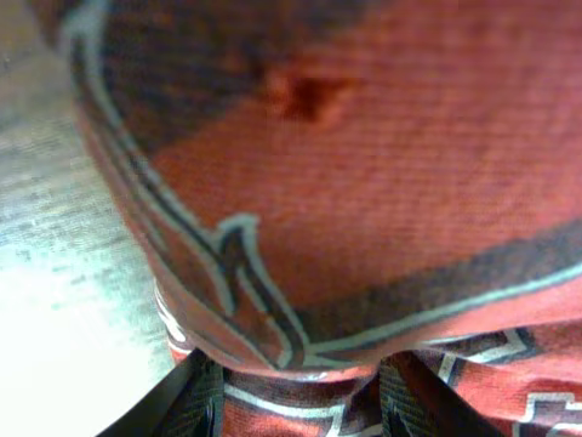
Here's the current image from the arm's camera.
**Question:** From the camera, how far is the surface at (40, 414)?
(1) 10.7 centimeters (2) 5.3 centimeters
**Answer:** (1) 10.7 centimeters

**Question:** Tell me how far into the scene the surface at (91, 310) sits, measured from the camera.
(1) 9.2 centimeters (2) 5.3 centimeters
**Answer:** (1) 9.2 centimeters

**Question:** Can you tell how far the surface at (108, 370) is from the camera?
(1) 10.3 centimeters (2) 64.3 centimeters (3) 34.9 centimeters (4) 19.0 centimeters
**Answer:** (1) 10.3 centimeters

**Question:** Based on this photo, what's the distance between the surface at (100, 209) and the surface at (91, 310)?
(1) 4.0 centimeters (2) 2.7 centimeters (3) 8.4 centimeters (4) 5.8 centimeters
**Answer:** (2) 2.7 centimeters

**Question:** Checking: how far is the surface at (76, 198) from my camera right now?
(1) 55.5 centimeters (2) 7.8 centimeters (3) 15.0 centimeters (4) 28.8 centimeters
**Answer:** (2) 7.8 centimeters

**Question:** Say the depth of the surface at (13, 63).
(1) 13.7 centimeters (2) 29.1 centimeters (3) 6.4 centimeters (4) 62.0 centimeters
**Answer:** (3) 6.4 centimeters

**Question:** Camera-to-surface at (33, 341) range?
(1) 9.4 centimeters (2) 19.3 centimeters (3) 39.8 centimeters (4) 4.5 centimeters
**Answer:** (1) 9.4 centimeters

